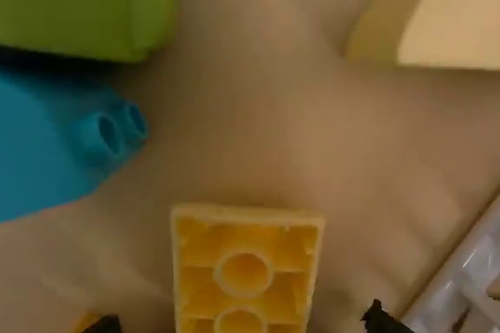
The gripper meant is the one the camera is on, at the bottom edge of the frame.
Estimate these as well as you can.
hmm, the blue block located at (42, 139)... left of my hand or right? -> left
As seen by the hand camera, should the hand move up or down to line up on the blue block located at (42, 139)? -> up
